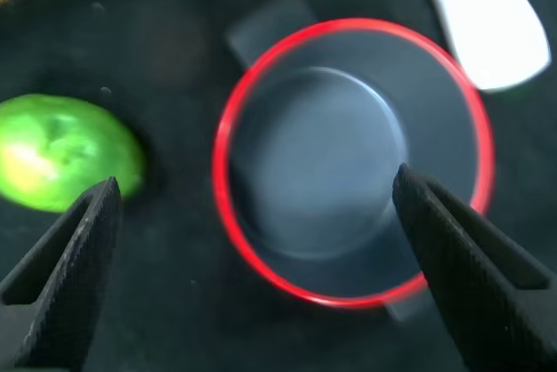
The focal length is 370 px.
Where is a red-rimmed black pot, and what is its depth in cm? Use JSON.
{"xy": [355, 102], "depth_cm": 25.2}
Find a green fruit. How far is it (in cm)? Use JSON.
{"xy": [49, 142], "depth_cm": 17.9}
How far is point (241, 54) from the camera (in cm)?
18.3
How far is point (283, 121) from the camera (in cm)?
24.9
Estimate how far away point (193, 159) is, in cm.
24.5
